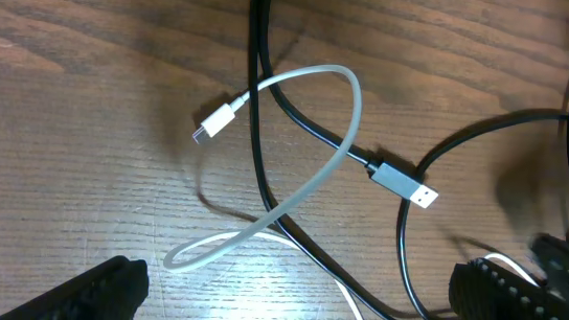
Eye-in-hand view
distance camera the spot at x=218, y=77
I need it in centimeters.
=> about 17.5 cm
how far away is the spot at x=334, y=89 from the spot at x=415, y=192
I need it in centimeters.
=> about 7.5 cm
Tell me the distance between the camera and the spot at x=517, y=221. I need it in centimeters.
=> about 21.7 cm
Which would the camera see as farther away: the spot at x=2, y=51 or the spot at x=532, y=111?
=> the spot at x=532, y=111
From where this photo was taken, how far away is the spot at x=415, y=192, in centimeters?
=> about 19.0 cm
